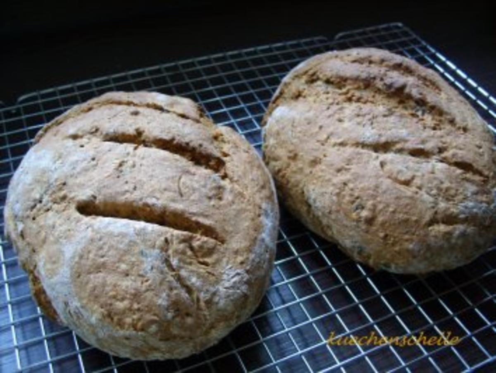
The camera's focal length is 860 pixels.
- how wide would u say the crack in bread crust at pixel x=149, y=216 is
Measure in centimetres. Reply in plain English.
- Side to side, the width of the crack in bread crust at pixel x=149, y=216 is about 1.0 cm.
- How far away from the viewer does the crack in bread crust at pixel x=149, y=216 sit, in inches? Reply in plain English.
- Seen from the camera, the crack in bread crust at pixel x=149, y=216 lies at a depth of 20.7 in.
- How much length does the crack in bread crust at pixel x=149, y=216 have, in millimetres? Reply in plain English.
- The longest visible dimension of the crack in bread crust at pixel x=149, y=216 is 93 mm.
